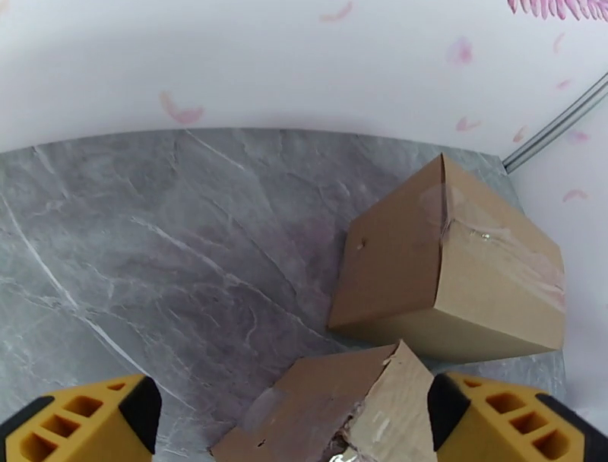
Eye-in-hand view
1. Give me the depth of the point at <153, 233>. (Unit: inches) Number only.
11.8
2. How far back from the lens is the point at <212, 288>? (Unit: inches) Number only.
11.9
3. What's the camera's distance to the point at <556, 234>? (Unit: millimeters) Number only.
596
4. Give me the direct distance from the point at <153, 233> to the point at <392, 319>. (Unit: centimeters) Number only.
23.7
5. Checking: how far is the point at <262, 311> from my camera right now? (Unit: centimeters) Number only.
31.1
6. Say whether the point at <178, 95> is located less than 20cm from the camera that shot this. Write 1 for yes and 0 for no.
0
